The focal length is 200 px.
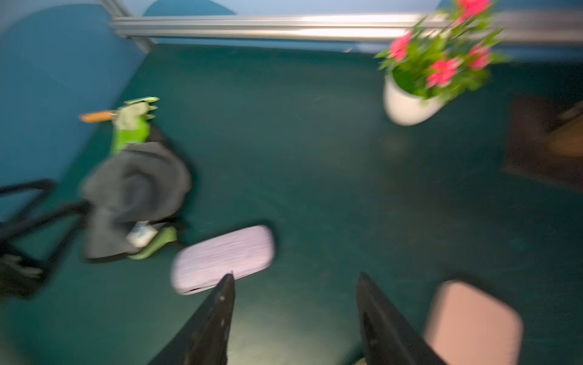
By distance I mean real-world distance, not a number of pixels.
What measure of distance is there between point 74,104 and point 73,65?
0.295 ft

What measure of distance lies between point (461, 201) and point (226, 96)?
51.6cm

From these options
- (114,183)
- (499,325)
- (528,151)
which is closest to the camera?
(499,325)

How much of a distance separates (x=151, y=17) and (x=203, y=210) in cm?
54.7

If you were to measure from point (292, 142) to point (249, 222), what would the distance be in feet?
0.56

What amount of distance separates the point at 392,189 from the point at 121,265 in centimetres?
51.3

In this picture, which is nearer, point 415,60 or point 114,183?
point 415,60

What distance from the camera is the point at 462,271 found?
278mm

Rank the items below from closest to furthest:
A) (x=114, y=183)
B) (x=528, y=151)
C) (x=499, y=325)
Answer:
1. (x=499, y=325)
2. (x=528, y=151)
3. (x=114, y=183)

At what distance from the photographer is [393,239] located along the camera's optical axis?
1.021 ft

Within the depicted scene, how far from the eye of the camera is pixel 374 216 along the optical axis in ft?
1.08

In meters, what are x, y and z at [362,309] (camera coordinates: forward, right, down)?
(0.087, 0.031, 0.052)

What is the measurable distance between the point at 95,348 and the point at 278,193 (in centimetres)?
38.7

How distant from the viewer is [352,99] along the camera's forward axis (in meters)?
0.43

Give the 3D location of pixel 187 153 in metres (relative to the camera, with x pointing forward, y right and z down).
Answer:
(0.466, -0.233, -0.054)

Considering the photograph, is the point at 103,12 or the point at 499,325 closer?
the point at 499,325

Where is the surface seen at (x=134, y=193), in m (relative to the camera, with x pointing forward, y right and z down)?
(0.375, -0.285, 0.026)

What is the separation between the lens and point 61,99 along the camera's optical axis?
1.654 ft

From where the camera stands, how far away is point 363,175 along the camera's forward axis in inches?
14.15

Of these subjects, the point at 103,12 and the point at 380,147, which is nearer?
the point at 380,147

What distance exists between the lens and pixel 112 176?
403 millimetres

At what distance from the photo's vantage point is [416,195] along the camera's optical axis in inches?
12.93

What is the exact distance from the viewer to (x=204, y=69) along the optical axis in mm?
570
